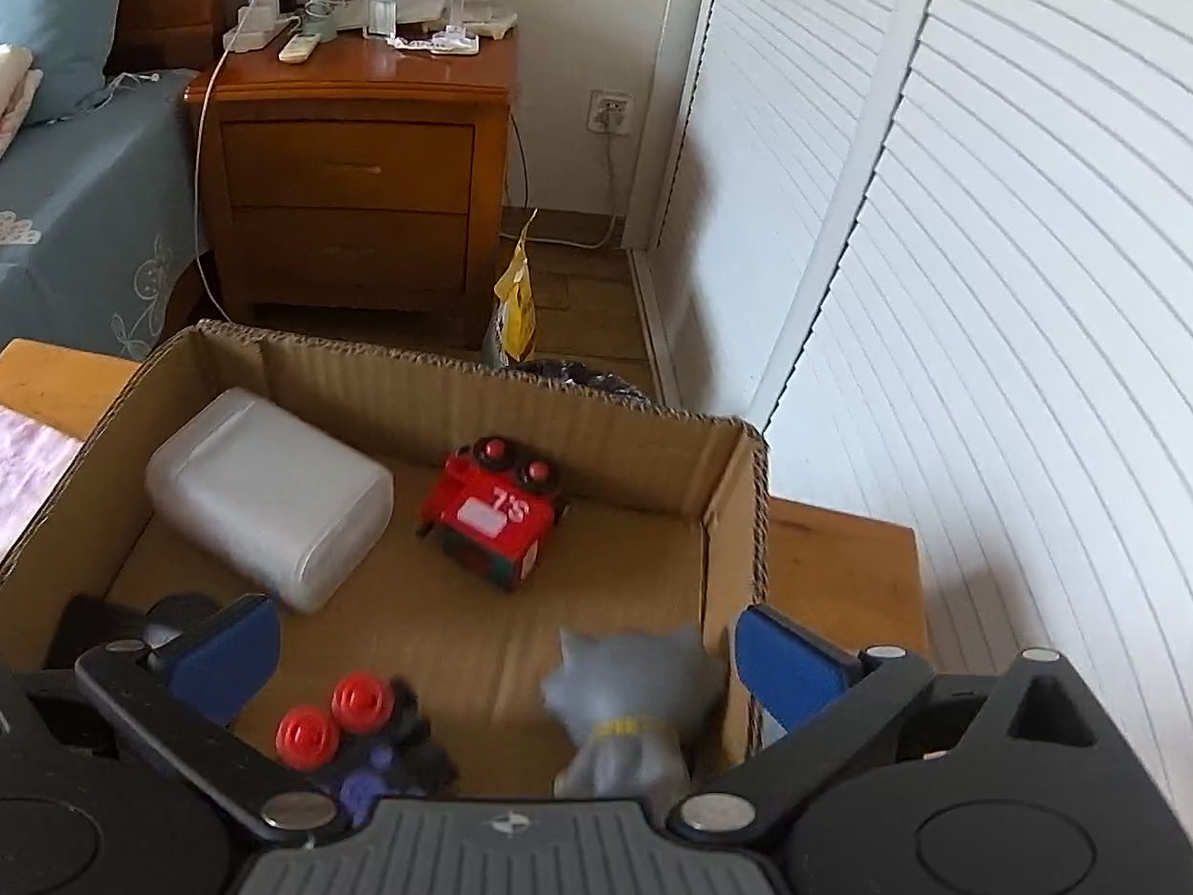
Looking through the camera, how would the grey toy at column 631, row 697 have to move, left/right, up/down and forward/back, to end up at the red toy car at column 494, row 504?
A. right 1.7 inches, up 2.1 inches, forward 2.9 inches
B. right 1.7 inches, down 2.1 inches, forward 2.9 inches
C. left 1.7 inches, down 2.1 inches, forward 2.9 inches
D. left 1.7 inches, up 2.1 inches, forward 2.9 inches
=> D. left 1.7 inches, up 2.1 inches, forward 2.9 inches
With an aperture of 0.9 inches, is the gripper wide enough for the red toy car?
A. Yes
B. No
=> B. No
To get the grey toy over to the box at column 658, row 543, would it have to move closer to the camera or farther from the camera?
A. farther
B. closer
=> A. farther
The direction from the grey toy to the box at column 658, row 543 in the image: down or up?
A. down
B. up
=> B. up
